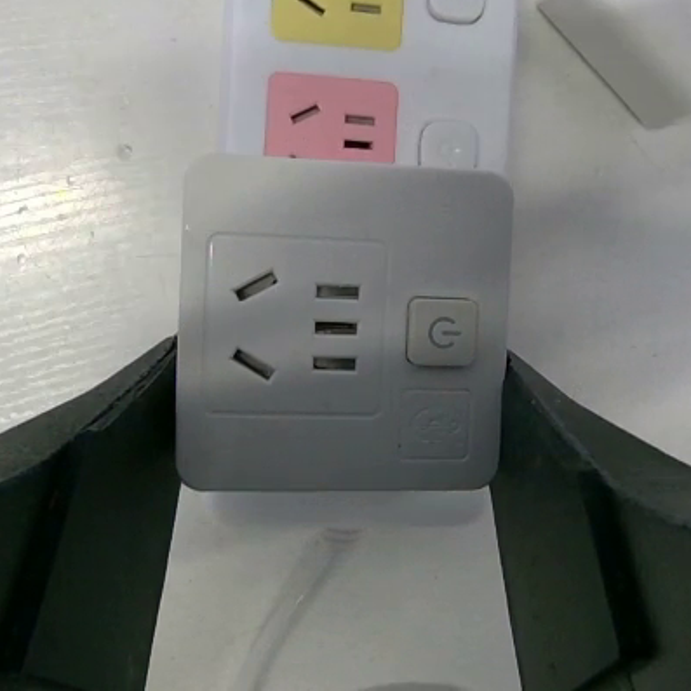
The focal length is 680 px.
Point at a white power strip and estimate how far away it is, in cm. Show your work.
Pixel: (496, 82)
Opposite edges: (227, 0), (515, 15)
Size in pixels = √((515 − 227)² + (15 − 0)²) = 288 px
Actual size ≈ 7.8 cm
Depth = focal length × actual size / size in pixels = 680 × 7.8 / 288 = 18.4 cm
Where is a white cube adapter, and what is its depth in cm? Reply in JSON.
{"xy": [338, 326], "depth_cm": 12.0}
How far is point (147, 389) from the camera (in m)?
0.114
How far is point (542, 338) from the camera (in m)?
0.227
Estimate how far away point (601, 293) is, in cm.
23.1
